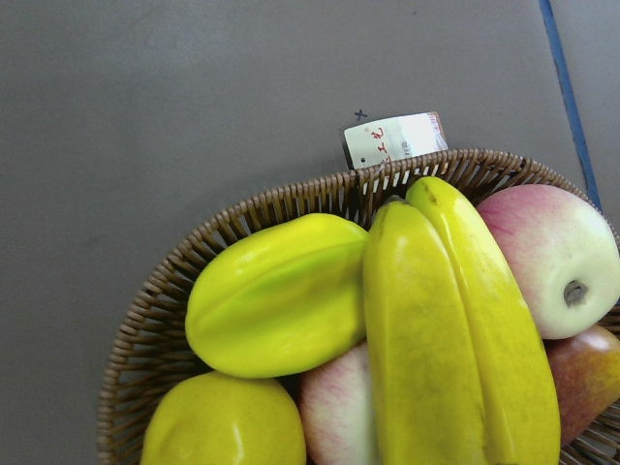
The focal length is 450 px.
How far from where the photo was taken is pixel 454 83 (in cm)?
30.8

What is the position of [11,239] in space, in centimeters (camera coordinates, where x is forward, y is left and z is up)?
(23.3, 15.7, -0.5)

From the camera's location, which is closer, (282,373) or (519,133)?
(282,373)

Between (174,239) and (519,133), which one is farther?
(519,133)

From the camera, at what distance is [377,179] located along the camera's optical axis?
0.241 m

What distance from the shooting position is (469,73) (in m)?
0.312

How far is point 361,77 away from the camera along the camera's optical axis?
0.291m

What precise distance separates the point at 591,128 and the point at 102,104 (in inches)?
13.30

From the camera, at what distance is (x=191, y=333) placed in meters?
0.198

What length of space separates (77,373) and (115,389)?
0.049 metres

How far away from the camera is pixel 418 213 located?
0.191m

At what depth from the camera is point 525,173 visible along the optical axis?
0.264 m

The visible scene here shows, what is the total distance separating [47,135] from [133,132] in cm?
4.4

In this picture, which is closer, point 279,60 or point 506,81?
point 279,60

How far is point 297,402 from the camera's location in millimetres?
209

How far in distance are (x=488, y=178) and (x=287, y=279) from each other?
0.149 metres

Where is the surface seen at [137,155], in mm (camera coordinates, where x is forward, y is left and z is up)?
(252, 98, 43)

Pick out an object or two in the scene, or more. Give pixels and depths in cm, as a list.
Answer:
- ridged starfruit (276,295): 19.1 cm
